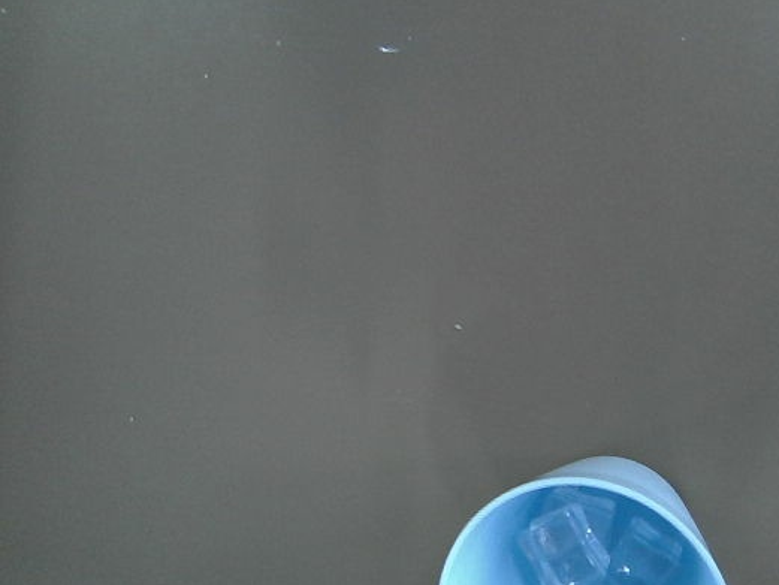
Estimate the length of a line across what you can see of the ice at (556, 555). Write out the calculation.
Real size ≈ 2.5 cm
Edges: (532, 568), (595, 536)
Size in pixels = √((595 − 532)² + (568 − 536)²) = 71 px
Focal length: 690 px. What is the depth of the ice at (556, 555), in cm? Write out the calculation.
Distance from the camera = focal length × real size / size in pixels = 690 × 2.5 / 71 = 24.3 cm
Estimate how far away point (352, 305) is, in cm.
28.4
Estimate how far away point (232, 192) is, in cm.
30.1
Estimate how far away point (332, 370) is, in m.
0.286
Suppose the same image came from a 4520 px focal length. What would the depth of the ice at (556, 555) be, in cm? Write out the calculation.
Distance from the camera = focal length × real size / size in pixels = 4520 × 2.5 / 71 = 159.2 cm
